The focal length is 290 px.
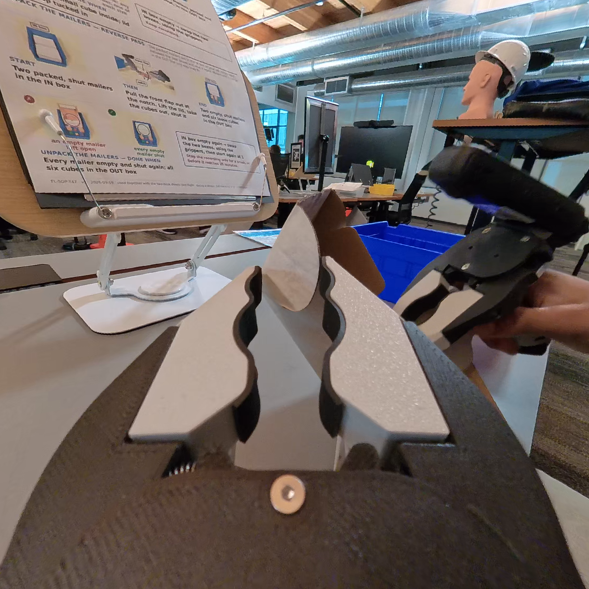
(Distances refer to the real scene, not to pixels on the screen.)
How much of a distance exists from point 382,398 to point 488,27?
5945mm

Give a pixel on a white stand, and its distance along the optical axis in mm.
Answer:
(145, 298), 413 mm

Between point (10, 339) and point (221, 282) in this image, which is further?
point (221, 282)

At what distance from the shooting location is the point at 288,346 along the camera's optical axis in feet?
1.144

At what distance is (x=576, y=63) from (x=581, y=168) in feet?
5.252

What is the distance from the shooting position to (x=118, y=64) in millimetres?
306

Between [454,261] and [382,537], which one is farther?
[454,261]

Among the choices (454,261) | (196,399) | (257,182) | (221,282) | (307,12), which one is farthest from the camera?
(307,12)

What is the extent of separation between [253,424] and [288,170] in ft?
12.358

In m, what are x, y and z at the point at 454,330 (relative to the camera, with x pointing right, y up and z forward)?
(0.118, -0.027, 0.215)

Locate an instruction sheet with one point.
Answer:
(107,72)

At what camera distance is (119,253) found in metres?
0.609

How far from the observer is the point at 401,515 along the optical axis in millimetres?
48

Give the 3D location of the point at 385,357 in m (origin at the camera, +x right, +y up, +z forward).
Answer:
(0.026, -0.018, 0.082)

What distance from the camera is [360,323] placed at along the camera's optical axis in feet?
0.313

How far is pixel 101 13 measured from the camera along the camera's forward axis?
30.4 cm

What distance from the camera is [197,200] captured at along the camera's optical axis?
35.4 cm

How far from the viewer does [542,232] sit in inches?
8.47

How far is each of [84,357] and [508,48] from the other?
216.0 cm

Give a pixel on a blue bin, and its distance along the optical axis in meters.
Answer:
(404,253), 0.450 meters
